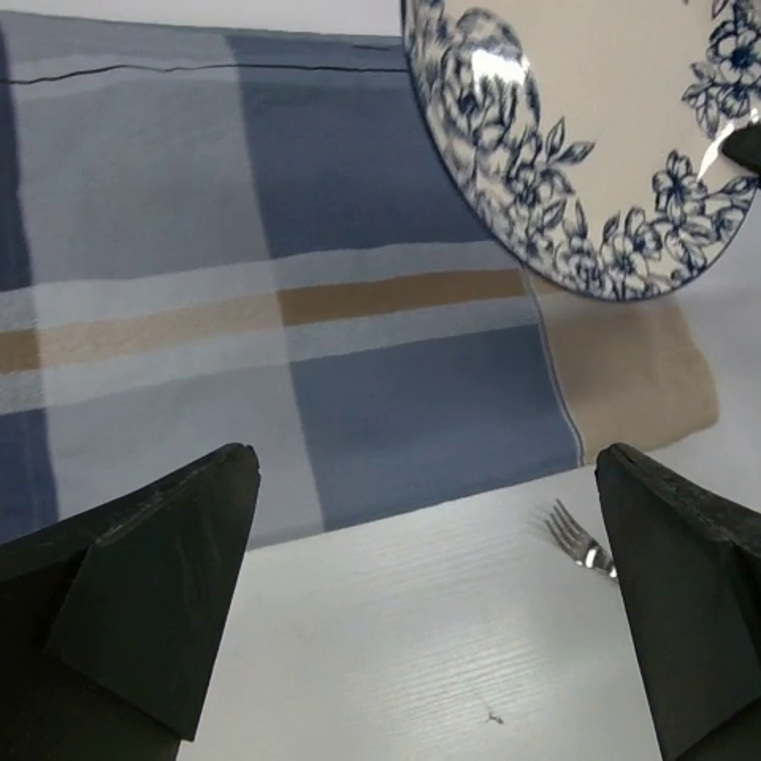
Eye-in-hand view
Prompt: Measure the sideways offset of the fork from the jaws. (in cm) Tell me briefly.
Response: Maybe 9.9 cm to the right.

Prompt: please estimate depth for the plate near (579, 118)
(in cm) Tell me briefly.
Response: 28.5 cm.

Prompt: By how much, and which way, is the placemat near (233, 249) off to the side of the gripper? (in cm) Tell me briefly.
Response: Should be 14.8 cm to the left.

Prompt: Sideways move to line up with the plate, please. (in cm) Tell me briefly.
Response: 6.6 cm to the right, roughly.

Prompt: How far is it, along the gripper's heading, from the fingertips to the fork? (in cm) Tell me briefly.
Response: 12.9 cm along the approach axis.

